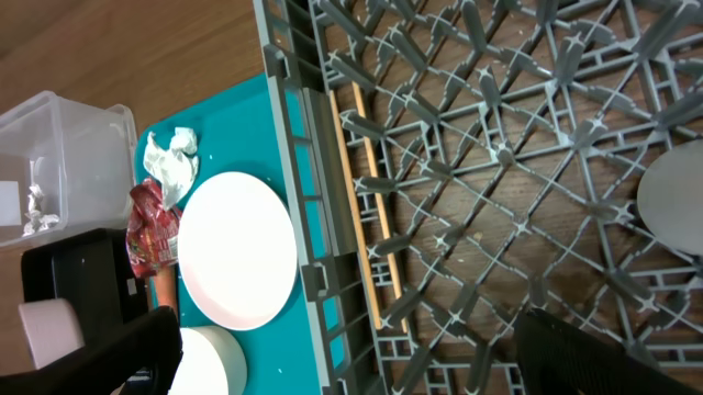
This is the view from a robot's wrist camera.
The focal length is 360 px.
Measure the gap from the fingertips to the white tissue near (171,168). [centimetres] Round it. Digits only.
43
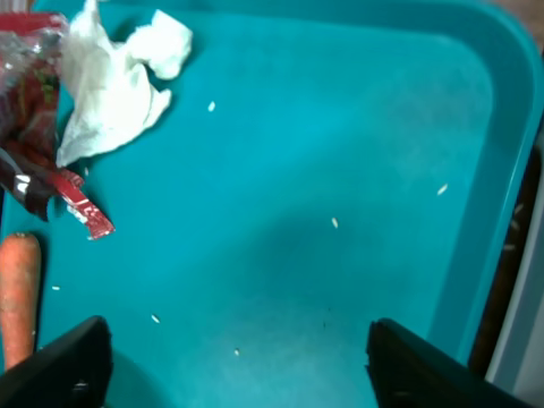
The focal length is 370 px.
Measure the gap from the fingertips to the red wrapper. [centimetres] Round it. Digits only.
17
